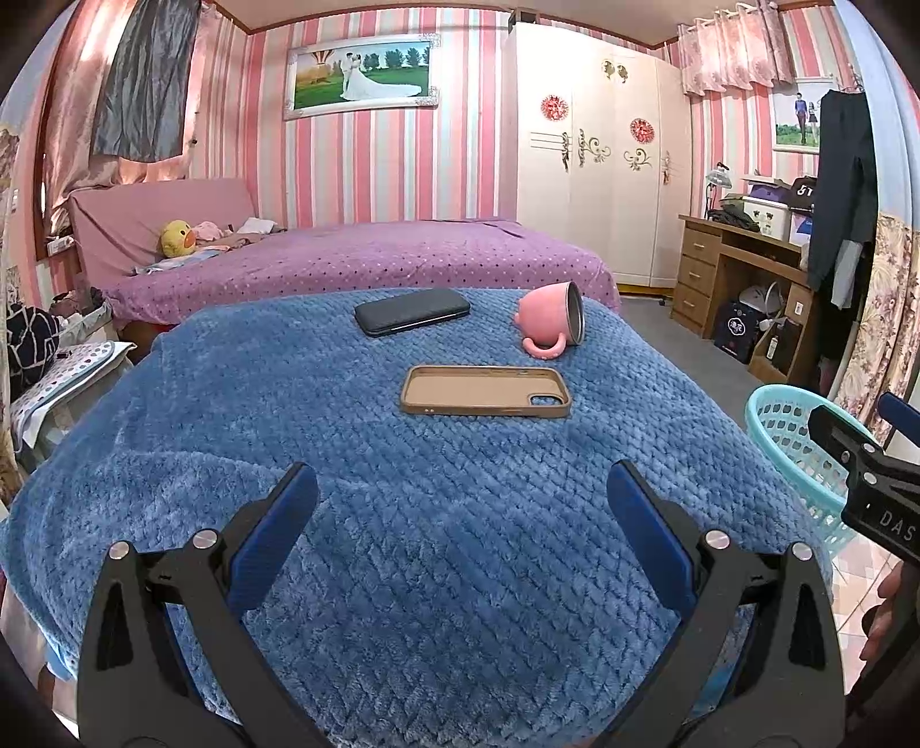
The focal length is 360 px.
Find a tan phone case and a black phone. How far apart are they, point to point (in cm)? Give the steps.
Tan phone case: pixel (432, 390), depth ≈ 32.5 cm
Black phone: pixel (413, 310), depth ≈ 47.5 cm
Offset across the image ≈ 10.5 cm
Depth offset = 47.5 − 32.5 = 15.0 cm
Straight-line distance = √(offset across the image² + depth offset²) = √(10.5² + 15.0²) = 18.3 cm
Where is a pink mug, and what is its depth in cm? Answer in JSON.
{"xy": [551, 315], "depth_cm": 38.8}
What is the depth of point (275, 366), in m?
0.362
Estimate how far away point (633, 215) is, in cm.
235.0
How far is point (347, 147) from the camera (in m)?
2.455
